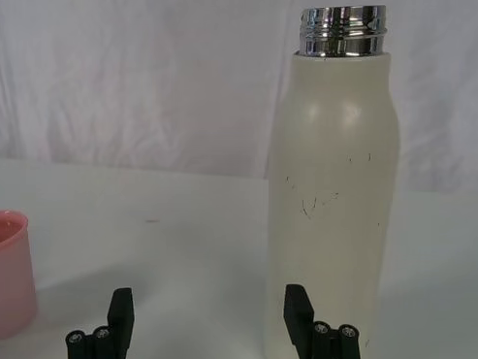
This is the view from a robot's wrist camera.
the thermos at x=332, y=199 / the cup lid at x=344, y=32 distance (metres) = 0.083
true width of the cup lid (metres) = 0.023
camera range to the cup lid (metres) = 0.185
viewer distance to the thermos (metres) = 0.198
the cup lid span (metres) = 0.041
